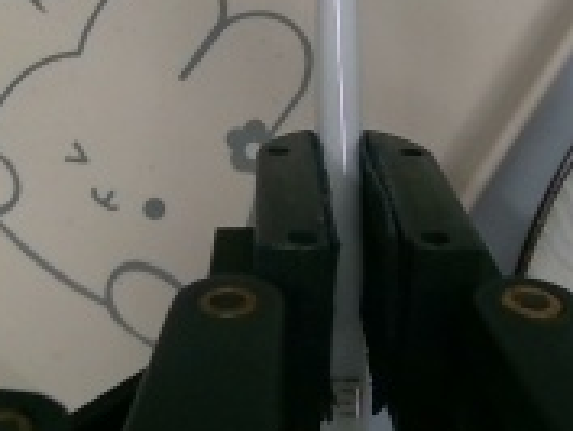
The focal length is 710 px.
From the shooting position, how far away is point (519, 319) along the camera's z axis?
0.070 m

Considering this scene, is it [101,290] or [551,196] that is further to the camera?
[101,290]

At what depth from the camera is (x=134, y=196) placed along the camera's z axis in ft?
0.474

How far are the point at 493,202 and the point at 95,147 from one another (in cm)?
8.4

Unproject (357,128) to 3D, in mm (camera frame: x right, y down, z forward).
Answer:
(11, -14, 111)

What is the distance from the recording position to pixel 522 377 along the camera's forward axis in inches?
2.44

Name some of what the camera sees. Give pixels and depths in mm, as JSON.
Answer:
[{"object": "bunny drawing", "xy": [127, 147], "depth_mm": 146}]

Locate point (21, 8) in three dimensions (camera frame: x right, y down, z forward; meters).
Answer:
(-0.058, -0.045, 0.149)

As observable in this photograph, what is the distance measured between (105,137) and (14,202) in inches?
0.90

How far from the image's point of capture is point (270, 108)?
0.146 meters

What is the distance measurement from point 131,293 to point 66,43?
5.5 cm

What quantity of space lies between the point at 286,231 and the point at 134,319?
0.230 ft

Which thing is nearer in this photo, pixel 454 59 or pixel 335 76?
pixel 335 76

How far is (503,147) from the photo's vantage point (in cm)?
13.7

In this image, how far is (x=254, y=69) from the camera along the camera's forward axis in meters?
0.147

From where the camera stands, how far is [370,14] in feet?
0.488

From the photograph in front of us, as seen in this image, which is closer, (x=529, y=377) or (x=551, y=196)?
(x=529, y=377)

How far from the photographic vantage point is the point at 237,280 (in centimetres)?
7.6
